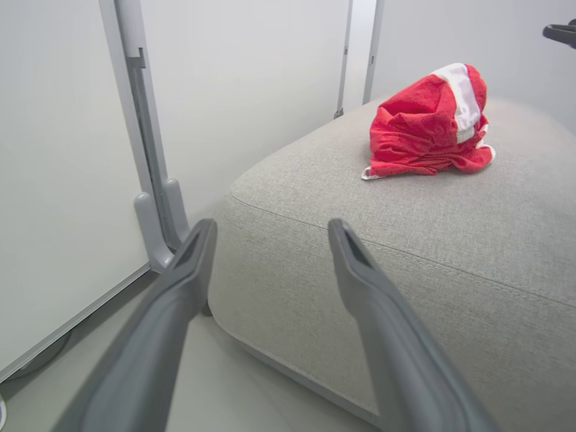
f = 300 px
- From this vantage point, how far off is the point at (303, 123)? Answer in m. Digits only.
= 1.171
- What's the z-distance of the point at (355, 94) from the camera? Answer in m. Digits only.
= 1.459
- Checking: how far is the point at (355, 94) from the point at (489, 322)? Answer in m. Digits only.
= 1.407
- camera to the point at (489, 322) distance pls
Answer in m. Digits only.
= 0.251
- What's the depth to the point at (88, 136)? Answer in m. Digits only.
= 0.460
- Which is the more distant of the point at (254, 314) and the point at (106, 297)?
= point at (106, 297)
